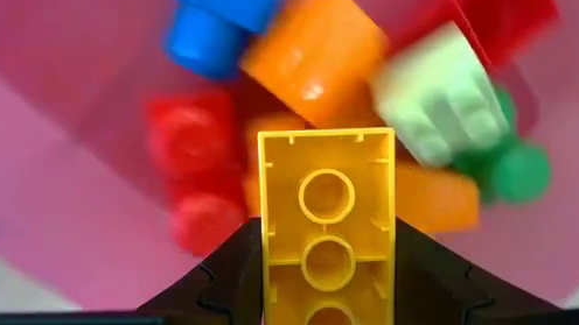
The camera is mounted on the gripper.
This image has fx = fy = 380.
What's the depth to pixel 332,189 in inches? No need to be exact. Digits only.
4
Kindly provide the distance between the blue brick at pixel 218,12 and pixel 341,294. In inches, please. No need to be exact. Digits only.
4
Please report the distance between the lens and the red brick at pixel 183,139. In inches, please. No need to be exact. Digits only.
5
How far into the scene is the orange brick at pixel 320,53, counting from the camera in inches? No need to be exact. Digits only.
4
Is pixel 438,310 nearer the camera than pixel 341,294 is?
Yes.
